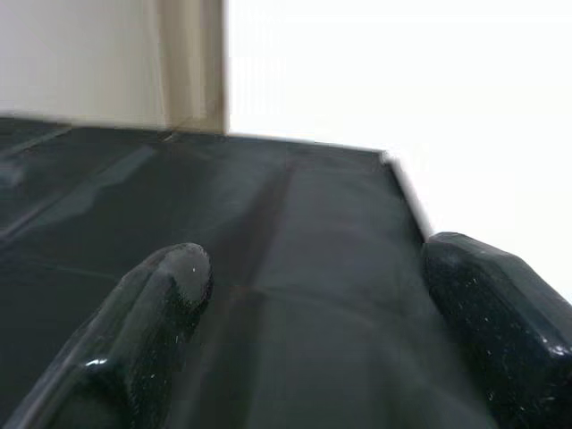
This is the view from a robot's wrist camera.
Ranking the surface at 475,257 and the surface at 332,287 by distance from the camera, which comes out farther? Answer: The surface at 332,287.
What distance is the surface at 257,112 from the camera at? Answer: ~56.8 cm.
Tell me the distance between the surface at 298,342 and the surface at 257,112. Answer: ~40.8 cm.
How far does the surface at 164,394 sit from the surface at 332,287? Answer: ~24.0 cm.
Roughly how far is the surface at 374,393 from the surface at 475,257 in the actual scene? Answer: ~17.5 cm.
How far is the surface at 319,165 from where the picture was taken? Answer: ~52.4 cm.
